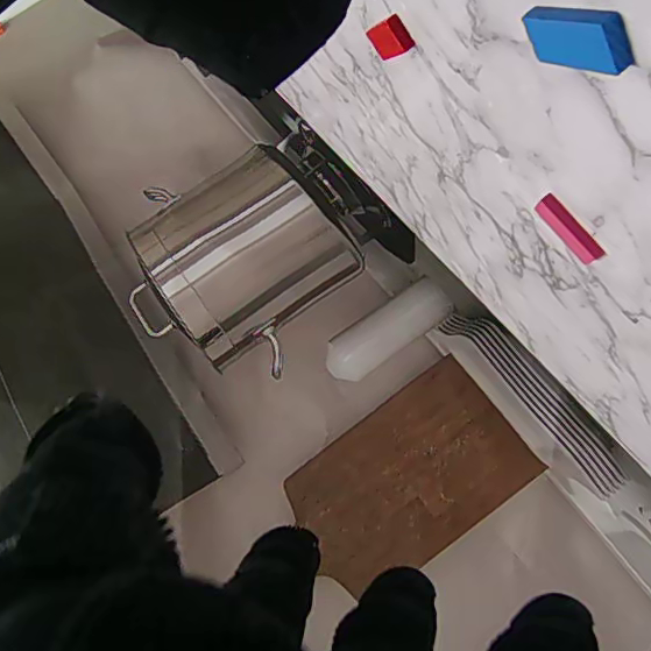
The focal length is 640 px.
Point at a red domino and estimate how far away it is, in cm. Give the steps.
Position in the image: (567, 226)
Edge pixels: (542, 199), (595, 259)
Size in pixels = sqrt((595 - 542)^2 + (259 - 199)^2) = 80 px
True size: about 4.4 cm
Depth = focal length * true size / size in pixels = 640 * 4.4 / 80 = 35.2 cm
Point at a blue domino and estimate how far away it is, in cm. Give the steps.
Position in the image: (578, 37)
Edge pixels: (576, 68), (580, 10)
Size in pixels = sqrt((580 - 576)^2 + (68 - 10)^2) = 58 px
True size: about 2.0 cm
Depth = focal length * true size / size in pixels = 640 * 2.0 / 58 = 22.1 cm
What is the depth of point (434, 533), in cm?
65.9
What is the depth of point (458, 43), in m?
0.311
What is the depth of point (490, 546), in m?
0.646
